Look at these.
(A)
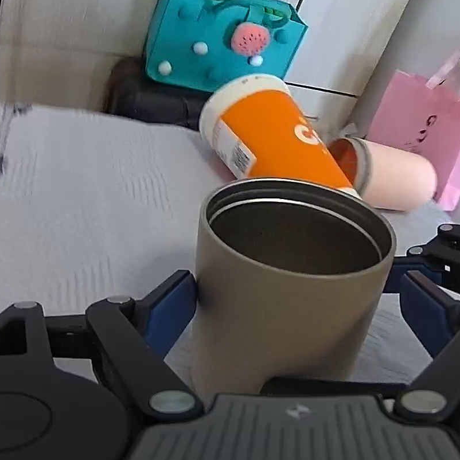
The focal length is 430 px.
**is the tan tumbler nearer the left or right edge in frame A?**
right

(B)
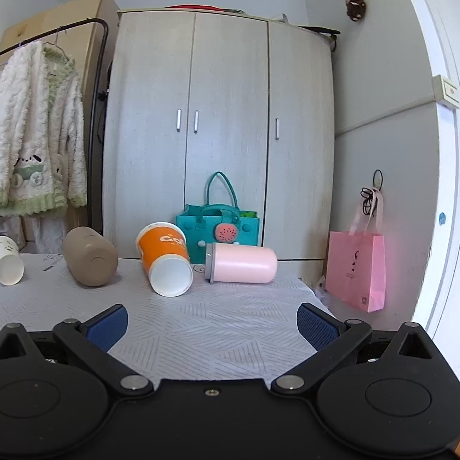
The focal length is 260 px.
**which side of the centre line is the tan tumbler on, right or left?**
left

